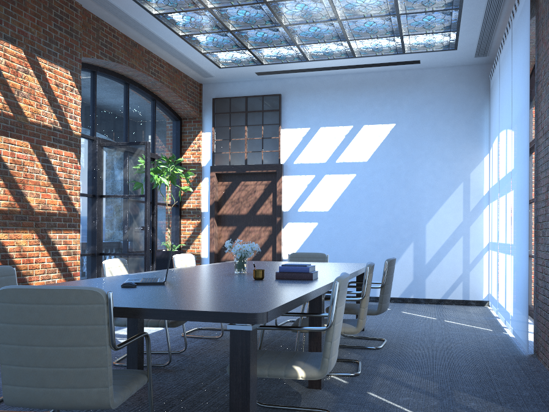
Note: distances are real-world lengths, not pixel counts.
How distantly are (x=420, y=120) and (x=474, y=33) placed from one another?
6.18 feet

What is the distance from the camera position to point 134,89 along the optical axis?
29.5 feet

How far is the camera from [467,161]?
9.00 metres

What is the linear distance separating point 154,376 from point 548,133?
393 cm

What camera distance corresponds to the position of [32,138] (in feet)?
19.8

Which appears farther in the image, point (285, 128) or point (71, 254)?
point (285, 128)

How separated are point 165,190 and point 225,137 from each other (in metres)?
1.48

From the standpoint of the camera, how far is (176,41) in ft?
26.8

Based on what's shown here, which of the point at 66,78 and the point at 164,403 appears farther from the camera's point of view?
the point at 66,78

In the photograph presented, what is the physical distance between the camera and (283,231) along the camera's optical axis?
984 centimetres

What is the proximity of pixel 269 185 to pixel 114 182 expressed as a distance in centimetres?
307

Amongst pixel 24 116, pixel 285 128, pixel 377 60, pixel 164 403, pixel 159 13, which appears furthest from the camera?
pixel 285 128

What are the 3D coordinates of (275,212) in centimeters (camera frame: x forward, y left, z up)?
(996, -2, -13)

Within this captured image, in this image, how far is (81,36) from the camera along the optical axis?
693 cm

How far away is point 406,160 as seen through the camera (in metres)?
9.29

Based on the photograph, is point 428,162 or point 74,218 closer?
point 74,218

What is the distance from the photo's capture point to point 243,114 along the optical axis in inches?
398

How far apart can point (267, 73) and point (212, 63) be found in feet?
5.59

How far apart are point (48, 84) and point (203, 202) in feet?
14.4

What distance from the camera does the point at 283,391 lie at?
12.9 ft

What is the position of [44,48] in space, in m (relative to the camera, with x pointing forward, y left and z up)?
(6.27, 2.59, 1.77)

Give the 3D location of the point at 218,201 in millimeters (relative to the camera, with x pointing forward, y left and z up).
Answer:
(10289, 1062, 89)

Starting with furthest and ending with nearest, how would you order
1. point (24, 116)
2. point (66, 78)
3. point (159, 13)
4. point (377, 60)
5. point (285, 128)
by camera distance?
point (285, 128)
point (377, 60)
point (159, 13)
point (66, 78)
point (24, 116)
